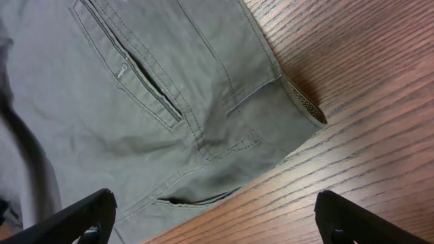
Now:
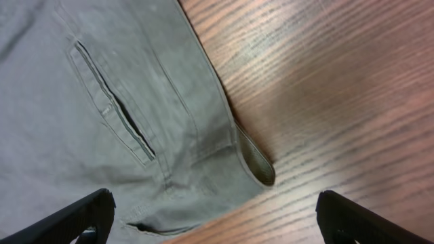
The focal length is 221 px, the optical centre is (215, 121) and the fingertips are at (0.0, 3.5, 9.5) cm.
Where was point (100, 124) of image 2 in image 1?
[116, 89]
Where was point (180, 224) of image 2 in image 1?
[217, 190]
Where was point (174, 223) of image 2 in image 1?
[211, 190]
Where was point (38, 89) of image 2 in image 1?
[47, 59]
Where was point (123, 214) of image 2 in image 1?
[152, 189]
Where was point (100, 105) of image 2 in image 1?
[113, 67]
